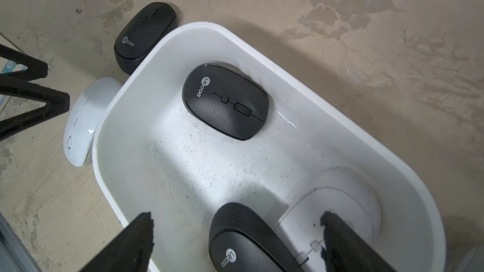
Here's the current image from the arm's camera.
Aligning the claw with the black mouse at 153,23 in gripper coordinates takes 0.108 m left and 0.066 m up.
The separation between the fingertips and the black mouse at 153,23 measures 0.247 m.
